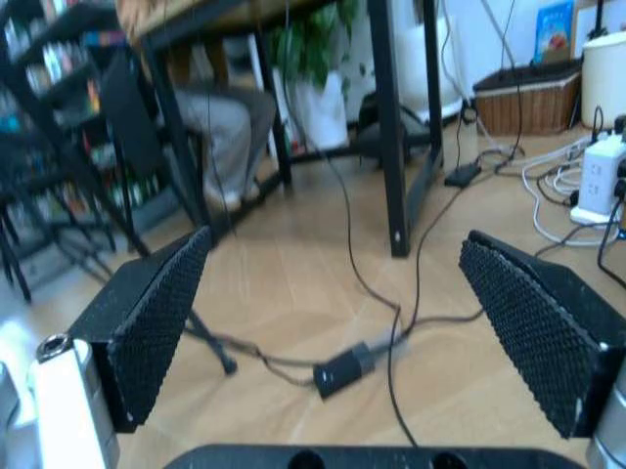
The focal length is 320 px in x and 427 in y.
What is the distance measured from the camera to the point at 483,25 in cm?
209.8

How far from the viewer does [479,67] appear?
7.172 feet

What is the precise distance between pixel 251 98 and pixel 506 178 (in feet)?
3.555

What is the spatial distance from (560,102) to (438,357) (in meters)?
1.314

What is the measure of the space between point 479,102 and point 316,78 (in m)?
1.057

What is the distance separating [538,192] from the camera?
108.1cm

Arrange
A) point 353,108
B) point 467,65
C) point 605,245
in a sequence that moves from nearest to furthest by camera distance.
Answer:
point 605,245 < point 467,65 < point 353,108

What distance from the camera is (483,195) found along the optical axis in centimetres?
116.5

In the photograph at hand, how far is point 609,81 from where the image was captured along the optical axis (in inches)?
51.14

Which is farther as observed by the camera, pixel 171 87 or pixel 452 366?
pixel 171 87

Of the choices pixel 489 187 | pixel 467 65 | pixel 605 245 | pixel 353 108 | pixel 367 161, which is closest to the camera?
pixel 605 245

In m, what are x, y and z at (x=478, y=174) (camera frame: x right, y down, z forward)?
(0.697, -0.198, 1.322)

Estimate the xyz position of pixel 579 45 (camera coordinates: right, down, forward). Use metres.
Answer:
(1.414, -0.763, 1.668)

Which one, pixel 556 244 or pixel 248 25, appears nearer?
pixel 556 244

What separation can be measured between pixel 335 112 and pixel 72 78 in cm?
172.0

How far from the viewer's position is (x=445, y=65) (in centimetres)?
196.6

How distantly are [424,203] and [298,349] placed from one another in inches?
28.65

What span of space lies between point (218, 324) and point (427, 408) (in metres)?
0.630

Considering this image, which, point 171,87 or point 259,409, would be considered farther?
point 171,87

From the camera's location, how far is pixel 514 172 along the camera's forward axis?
125.8 cm

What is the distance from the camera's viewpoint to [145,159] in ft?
4.260

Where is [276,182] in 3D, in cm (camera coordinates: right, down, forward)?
(-21.3, -24.8, 189.8)

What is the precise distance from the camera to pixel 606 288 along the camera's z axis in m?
0.687
